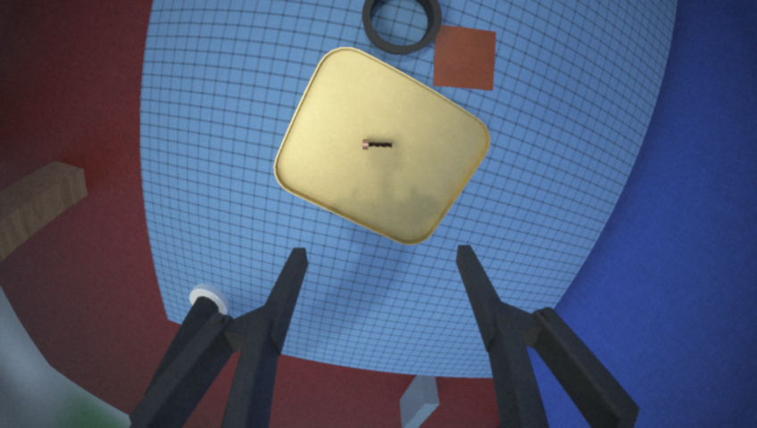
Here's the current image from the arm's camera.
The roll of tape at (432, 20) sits 31 cm from the camera.
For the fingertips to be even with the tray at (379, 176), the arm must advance 31 cm.
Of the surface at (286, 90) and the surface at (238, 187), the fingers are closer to the surface at (286, 90).
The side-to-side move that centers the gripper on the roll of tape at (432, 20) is 6 cm to the right.
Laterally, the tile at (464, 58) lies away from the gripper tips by 12 cm to the right.
